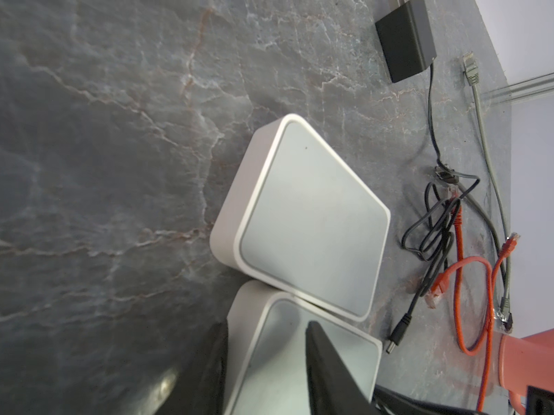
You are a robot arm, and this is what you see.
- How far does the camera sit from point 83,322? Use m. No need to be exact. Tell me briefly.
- Relative to the camera, point 83,322 sits at a depth of 0.07 m.
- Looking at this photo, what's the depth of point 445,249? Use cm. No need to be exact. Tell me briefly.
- Along the camera's viewing axis, point 445,249 is 25 cm out.
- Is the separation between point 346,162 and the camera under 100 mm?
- nope
